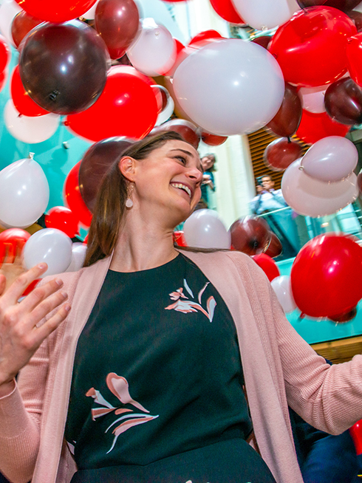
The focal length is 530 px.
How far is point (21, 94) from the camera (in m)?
2.502
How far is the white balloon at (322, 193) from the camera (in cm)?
264.6
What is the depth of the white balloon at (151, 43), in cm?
274.2
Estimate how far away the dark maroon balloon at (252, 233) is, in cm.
300.6
